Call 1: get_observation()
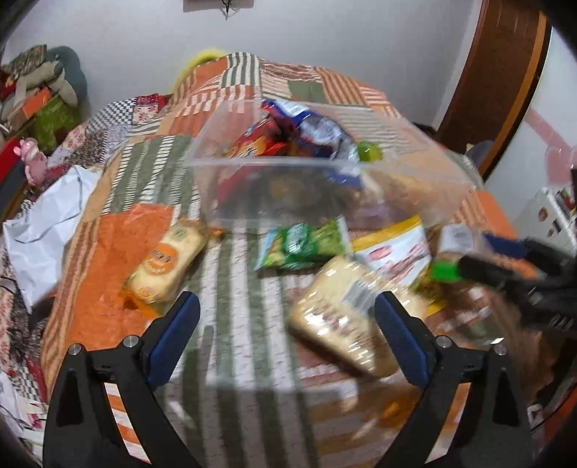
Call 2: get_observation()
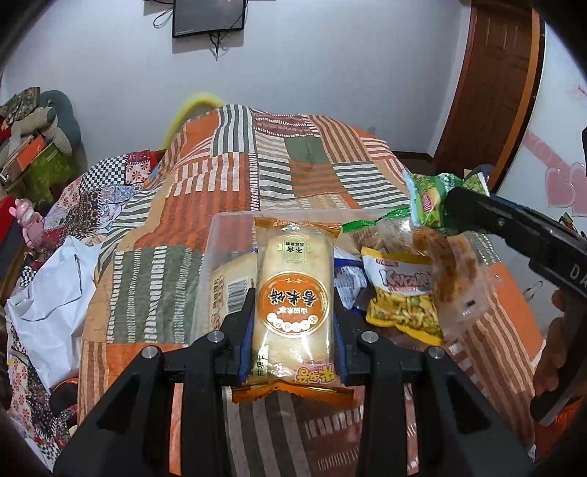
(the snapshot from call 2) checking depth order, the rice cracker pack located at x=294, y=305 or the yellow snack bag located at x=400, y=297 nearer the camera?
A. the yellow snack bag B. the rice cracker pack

B. the rice cracker pack

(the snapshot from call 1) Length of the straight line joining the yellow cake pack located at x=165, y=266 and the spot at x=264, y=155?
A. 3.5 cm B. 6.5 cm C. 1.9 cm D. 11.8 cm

D. 11.8 cm

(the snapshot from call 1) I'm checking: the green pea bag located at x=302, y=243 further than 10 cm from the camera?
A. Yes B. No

A. Yes

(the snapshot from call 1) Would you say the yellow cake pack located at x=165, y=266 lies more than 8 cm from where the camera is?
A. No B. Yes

B. Yes

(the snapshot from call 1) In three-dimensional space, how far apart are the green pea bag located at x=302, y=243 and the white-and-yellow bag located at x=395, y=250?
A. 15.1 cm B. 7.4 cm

B. 7.4 cm

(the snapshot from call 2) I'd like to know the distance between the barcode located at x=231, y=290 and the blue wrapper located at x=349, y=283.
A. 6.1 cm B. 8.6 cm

B. 8.6 cm

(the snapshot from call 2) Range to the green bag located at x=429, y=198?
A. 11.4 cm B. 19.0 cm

A. 11.4 cm

